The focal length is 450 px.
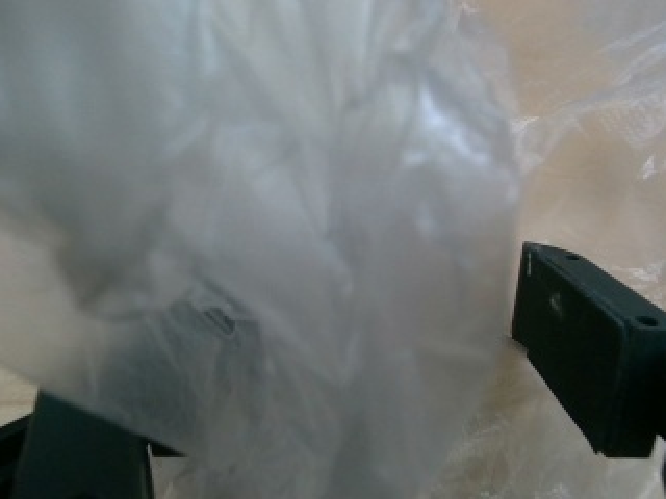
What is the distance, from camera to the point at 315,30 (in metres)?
0.158

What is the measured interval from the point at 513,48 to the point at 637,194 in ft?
0.232

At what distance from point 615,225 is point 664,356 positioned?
0.235ft

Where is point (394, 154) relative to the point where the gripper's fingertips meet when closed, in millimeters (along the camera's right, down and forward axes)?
(6, -34, 12)

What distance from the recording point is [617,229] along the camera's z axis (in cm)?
12.6

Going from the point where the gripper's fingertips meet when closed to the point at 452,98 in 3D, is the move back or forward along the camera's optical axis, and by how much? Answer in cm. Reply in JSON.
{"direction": "forward", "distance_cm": 2.4}

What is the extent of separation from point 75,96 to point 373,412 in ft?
0.374

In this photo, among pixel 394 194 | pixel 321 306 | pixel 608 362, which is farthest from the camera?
pixel 394 194

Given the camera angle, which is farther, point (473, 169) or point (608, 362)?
point (473, 169)

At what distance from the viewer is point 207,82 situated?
0.137 meters

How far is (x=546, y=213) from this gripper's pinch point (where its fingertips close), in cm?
4.7

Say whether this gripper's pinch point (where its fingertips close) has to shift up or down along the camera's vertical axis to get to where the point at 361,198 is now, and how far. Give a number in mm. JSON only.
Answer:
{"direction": "up", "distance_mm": 20}

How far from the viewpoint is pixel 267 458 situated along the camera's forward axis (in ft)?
0.273

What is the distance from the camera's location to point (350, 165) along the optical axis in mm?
122

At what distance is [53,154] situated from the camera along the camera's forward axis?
11.3 cm

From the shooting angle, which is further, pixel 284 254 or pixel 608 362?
pixel 284 254

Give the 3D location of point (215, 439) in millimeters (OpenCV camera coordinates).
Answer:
(-21, 35, 82)

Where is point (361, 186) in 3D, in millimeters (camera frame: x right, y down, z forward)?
(7, -16, 117)

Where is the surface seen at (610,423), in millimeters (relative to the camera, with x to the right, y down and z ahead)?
(42, 26, 67)

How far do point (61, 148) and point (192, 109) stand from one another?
0.116 feet

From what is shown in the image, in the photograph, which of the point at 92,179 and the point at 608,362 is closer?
the point at 608,362

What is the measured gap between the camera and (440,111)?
0.441 feet

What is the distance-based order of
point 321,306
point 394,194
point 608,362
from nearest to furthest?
point 608,362
point 321,306
point 394,194

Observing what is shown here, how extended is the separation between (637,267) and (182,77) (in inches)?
5.43

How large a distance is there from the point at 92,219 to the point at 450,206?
84 mm

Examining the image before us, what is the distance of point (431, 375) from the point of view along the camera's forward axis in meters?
0.092

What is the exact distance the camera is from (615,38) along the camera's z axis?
6.76 inches
